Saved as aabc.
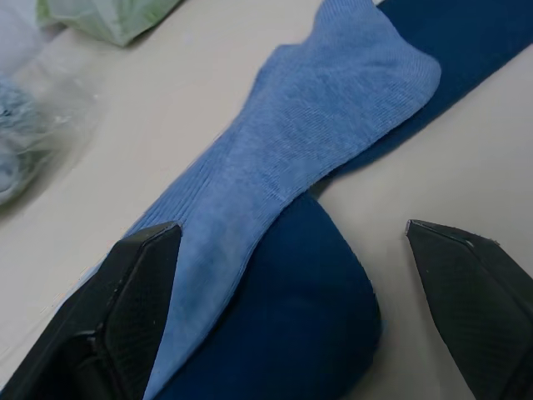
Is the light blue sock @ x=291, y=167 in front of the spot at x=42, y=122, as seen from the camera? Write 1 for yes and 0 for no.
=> 1
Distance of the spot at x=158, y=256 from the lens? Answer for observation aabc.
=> Roughly 7.7cm.
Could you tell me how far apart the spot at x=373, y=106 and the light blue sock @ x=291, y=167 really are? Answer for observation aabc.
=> I get 4.6cm.
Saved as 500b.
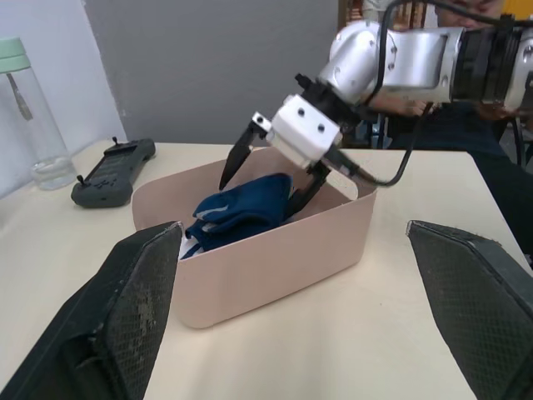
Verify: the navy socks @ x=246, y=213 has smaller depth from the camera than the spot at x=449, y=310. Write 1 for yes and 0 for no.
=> 0
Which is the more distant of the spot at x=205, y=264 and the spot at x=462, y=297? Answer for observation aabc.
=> Farther: the spot at x=205, y=264
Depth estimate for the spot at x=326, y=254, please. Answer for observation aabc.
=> The depth is 9.7cm.
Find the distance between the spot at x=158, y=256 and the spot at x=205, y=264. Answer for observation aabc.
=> Close to 3.2cm.
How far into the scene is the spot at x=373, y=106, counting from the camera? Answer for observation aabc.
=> Its depth is about 13.1cm.
